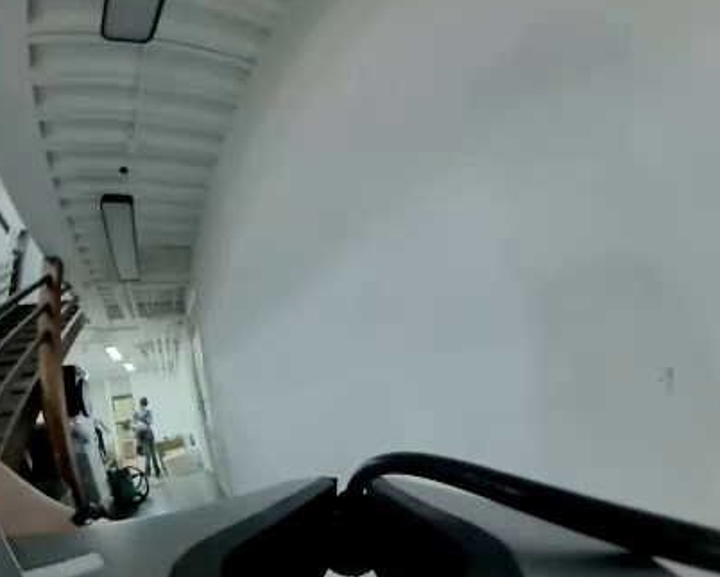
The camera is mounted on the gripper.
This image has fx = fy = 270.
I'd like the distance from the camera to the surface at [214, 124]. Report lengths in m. About 1.528 m.
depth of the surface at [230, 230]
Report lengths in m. About 1.368 m.
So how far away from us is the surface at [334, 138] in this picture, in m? About 0.624 m.
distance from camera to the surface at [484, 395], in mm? About 324 mm.
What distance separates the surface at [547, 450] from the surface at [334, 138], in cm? About 71.6 cm.
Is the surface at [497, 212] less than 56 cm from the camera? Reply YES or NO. YES.
